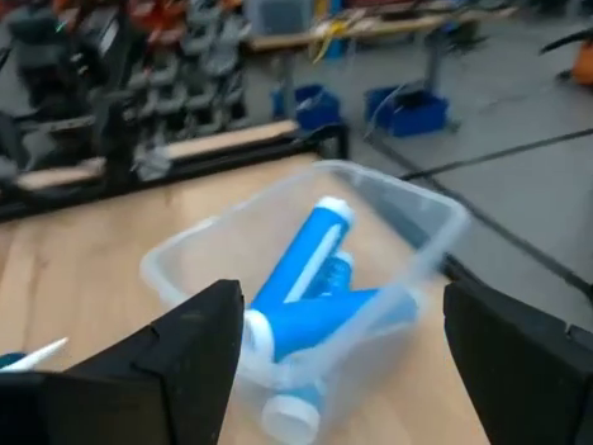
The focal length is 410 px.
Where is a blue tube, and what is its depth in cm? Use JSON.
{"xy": [322, 231], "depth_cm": 43.6}
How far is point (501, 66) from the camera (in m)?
4.152
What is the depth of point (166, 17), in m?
2.123
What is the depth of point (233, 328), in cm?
9.2
